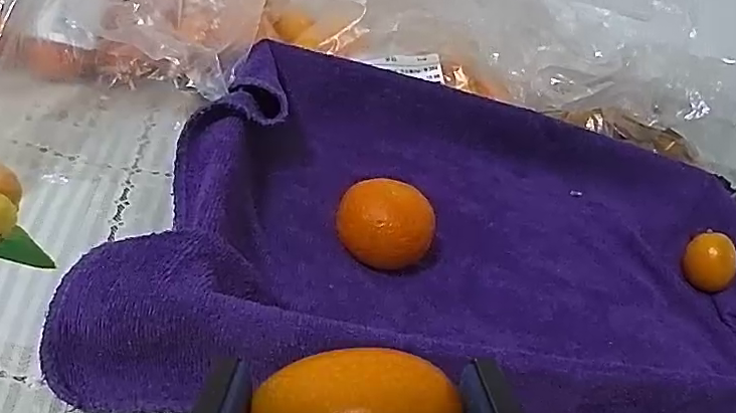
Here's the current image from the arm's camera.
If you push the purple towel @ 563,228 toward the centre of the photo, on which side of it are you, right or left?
right

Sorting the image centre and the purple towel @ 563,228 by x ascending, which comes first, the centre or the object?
the centre

